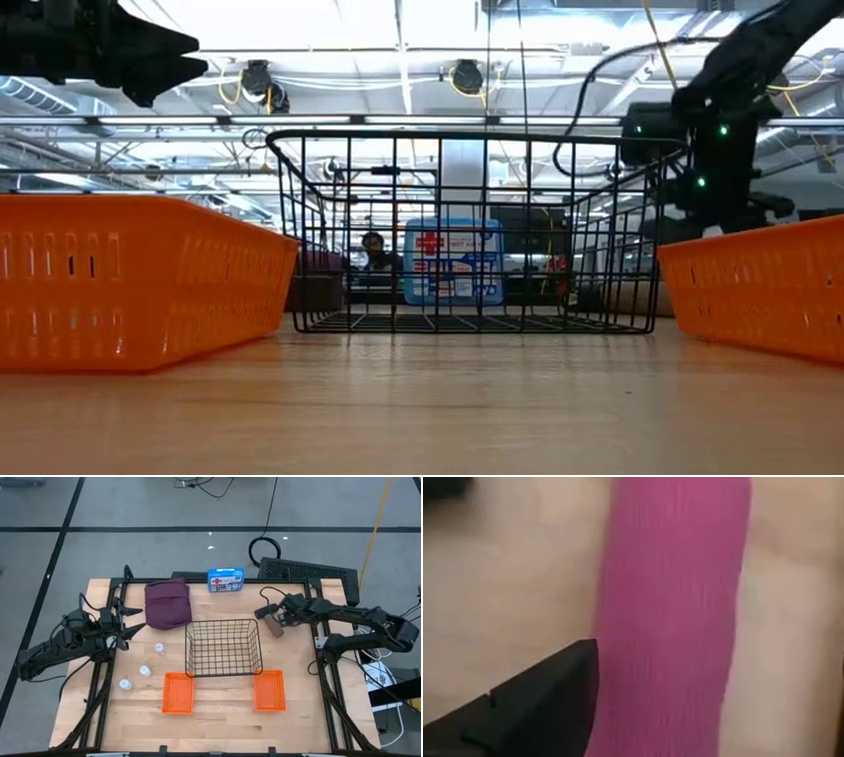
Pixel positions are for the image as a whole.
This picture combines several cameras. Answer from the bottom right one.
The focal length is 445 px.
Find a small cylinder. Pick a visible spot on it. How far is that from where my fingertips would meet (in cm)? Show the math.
Where the fingertips would meet: at (720, 655), depth ≈ 10.9 cm
Small cylinder: at (668, 610), depth ≈ 12.4 cm
Forward = object depth - fingertip depth = 12.4 - 10.9 = 1.5 cm
Right of the fingertips ≈ -1.3 cm
Down from the fingertips ≈ -1.0 cm
Total distance = sqrt(forward^2 + right^2 + down^2) = sqrt(1.5^2 + (-1.3)^2 + (-1.0)^2) = 2.2 cm
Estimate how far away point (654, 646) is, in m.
0.123
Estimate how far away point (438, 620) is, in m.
0.126
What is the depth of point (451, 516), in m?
0.128
